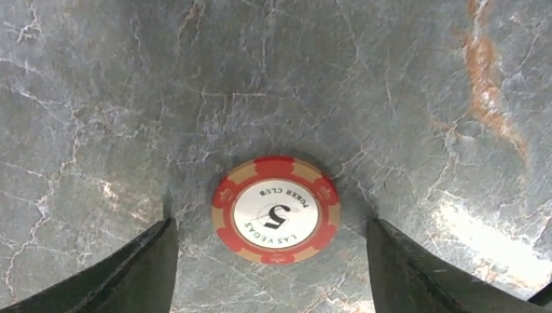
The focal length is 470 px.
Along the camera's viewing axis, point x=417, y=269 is 0.10 metres out.
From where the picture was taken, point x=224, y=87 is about 0.13 metres away.
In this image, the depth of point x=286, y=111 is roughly 0.13 metres.
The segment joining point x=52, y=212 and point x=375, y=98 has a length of 0.10 metres.
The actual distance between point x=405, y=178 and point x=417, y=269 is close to 0.05 metres.
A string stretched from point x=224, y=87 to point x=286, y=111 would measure 0.02 metres.
